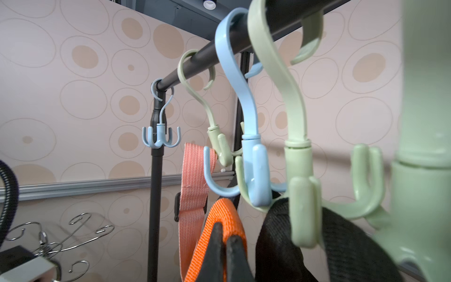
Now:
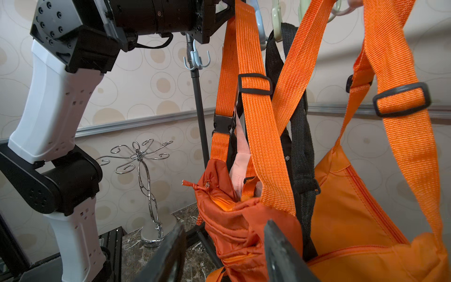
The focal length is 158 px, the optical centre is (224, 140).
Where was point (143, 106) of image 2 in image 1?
[91, 166]
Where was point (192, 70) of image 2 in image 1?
[150, 147]
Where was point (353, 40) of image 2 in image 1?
[384, 150]
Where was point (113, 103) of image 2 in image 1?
[43, 158]
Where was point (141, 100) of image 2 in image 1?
[89, 158]
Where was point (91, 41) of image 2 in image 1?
moved
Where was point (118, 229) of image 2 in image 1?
out of view
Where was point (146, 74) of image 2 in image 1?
[107, 126]
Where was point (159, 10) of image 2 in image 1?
moved
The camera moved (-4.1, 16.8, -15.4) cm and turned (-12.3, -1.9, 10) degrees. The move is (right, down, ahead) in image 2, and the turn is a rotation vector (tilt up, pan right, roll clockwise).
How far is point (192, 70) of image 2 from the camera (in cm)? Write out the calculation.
Same point in image 1: (150, 147)
Lens distortion: small, but non-square pixels can throw off triangulation
Estimated depth: about 47.6 cm
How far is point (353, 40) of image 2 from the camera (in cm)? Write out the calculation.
Same point in image 1: (384, 150)
Lens distortion: small, but non-square pixels can throw off triangulation
Estimated depth: about 46.4 cm
